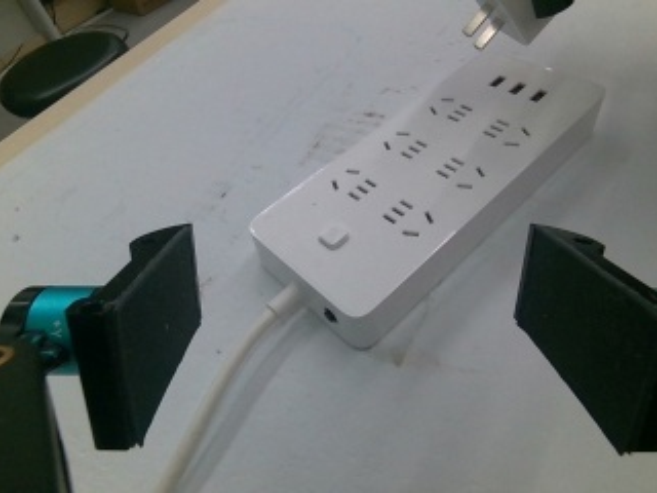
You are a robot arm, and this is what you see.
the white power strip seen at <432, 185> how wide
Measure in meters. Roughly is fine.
approximately 0.09 m
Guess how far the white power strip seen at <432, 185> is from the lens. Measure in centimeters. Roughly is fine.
approximately 23 cm
